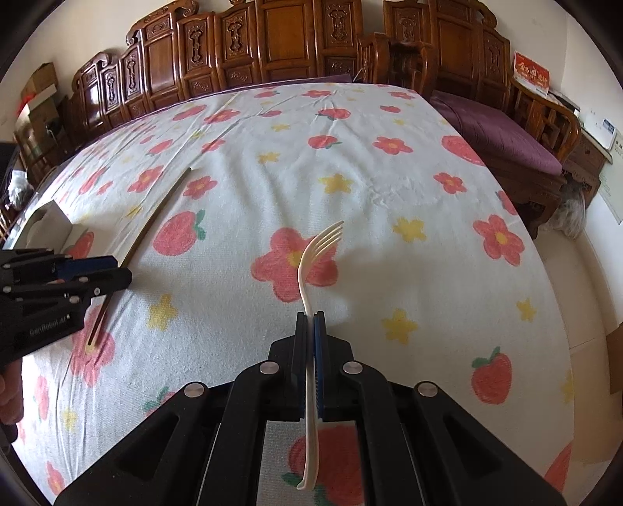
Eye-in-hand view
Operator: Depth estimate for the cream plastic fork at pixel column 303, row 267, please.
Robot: The cream plastic fork at pixel column 303, row 267 sits about 14cm away.
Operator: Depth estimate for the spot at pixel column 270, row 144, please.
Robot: The spot at pixel column 270, row 144 sits about 25cm away.
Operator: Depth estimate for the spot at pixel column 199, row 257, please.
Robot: The spot at pixel column 199, row 257 sits about 16cm away.
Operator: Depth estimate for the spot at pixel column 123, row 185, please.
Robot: The spot at pixel column 123, row 185 sits about 25cm away.
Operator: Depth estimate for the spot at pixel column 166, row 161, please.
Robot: The spot at pixel column 166, row 161 sits about 26cm away.
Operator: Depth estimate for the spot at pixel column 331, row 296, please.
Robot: The spot at pixel column 331, row 296 sits about 14cm away.
